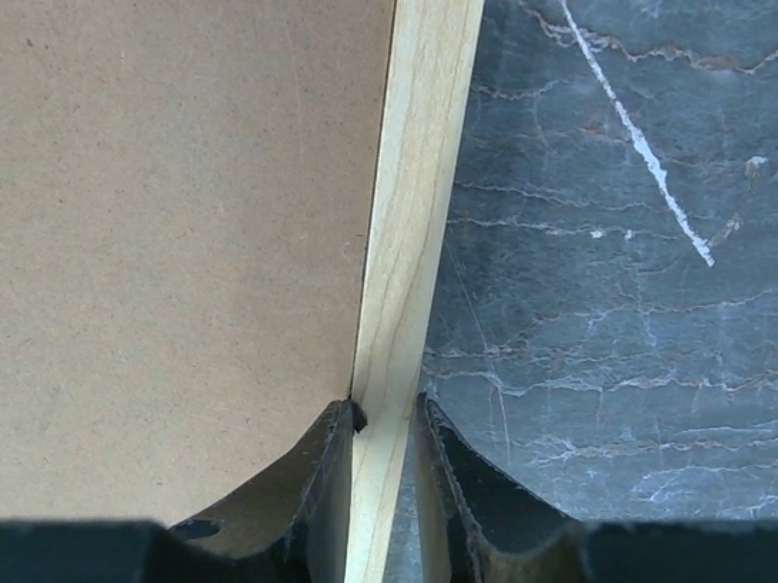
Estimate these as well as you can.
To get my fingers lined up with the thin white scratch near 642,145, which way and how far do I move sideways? 0.055 m to the right.
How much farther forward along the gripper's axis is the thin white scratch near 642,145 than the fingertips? 0.033 m.
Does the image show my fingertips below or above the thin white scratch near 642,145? Below.
